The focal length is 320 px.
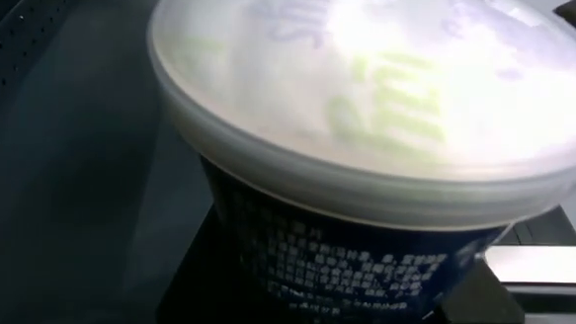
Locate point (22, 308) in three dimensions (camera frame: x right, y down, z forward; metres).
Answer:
(-0.169, 0.093, 0.209)

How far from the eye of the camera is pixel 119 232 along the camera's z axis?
247 mm

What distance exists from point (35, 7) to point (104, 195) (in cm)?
29.9

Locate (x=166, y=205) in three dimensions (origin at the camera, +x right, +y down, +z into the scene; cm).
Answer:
(-9.8, 3.6, 26.4)

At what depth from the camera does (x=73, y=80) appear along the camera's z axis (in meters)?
0.371

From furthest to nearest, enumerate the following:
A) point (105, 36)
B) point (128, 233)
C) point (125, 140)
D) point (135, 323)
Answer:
point (105, 36) → point (125, 140) → point (128, 233) → point (135, 323)

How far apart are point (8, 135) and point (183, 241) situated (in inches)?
8.33

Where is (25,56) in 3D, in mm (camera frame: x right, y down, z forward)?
(-297, -119, 377)

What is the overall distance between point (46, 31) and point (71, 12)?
0.077 m

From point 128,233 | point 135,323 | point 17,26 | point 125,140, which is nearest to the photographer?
point 135,323

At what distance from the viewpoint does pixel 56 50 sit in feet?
1.346

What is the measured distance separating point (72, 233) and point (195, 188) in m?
0.094

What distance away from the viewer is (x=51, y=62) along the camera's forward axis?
0.392 meters

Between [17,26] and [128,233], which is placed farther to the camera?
[17,26]

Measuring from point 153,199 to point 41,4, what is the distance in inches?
13.25

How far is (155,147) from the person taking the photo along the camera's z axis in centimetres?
30.5

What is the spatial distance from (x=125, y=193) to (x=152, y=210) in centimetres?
3.2

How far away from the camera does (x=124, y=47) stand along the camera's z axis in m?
0.418

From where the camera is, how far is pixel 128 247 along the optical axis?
23.9 centimetres

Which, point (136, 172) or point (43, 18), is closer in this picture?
point (136, 172)

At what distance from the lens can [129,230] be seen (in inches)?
9.79

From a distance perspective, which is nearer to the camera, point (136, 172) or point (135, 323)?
point (135, 323)

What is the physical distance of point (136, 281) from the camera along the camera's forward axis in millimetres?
223
